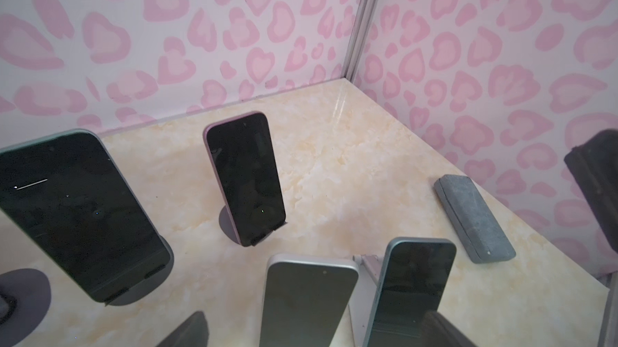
the phone near (236, 139) left or right of hand: Left
the phone near (236, 139) along-axis offset from the gripper tips: 7 inches
Euclidean distance to the smartphone near (310, 284) from fingertips: 3 inches
the phone near (236, 139) up/down offset (gripper frame): Up by 1 inch
end effector approach distance the grey stand near (369, 264): 7 inches
